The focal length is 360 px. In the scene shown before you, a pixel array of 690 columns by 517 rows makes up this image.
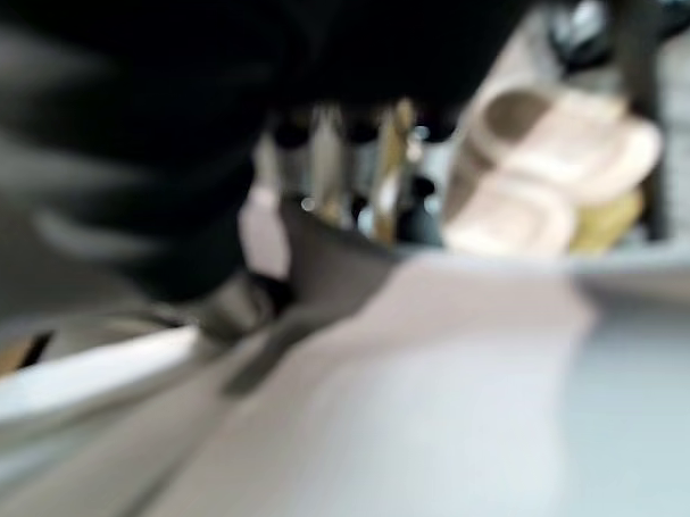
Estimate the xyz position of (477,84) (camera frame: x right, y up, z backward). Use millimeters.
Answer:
(35, 46, -99)

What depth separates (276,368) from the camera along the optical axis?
0.411ft

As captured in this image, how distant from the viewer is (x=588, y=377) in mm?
100

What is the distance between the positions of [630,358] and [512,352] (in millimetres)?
30

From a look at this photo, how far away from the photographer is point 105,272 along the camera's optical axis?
93 millimetres

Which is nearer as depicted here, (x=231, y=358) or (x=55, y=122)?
(x=55, y=122)

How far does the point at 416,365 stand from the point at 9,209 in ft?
0.460

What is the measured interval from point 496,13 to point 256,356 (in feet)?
0.396

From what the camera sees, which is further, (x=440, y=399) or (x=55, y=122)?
(x=440, y=399)

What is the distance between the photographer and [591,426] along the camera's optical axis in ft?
0.296

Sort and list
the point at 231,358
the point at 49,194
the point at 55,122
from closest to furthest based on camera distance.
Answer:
the point at 55,122 → the point at 49,194 → the point at 231,358

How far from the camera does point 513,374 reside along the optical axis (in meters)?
0.105

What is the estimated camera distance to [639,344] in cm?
10.3

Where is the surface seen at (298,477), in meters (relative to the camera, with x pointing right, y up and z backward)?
(-0.015, -0.070, -0.112)

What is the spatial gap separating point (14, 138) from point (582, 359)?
6.24 inches

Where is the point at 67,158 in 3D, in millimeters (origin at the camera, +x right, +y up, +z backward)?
(-56, 20, -71)

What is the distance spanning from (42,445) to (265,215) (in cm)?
12.1

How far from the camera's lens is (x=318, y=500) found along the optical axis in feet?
0.378

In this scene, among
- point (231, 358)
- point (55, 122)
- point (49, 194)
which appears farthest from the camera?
point (231, 358)

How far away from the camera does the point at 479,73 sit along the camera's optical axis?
0.316ft

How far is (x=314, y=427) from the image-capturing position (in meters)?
0.103

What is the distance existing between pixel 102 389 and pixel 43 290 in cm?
4.3

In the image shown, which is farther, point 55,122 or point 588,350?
point 588,350
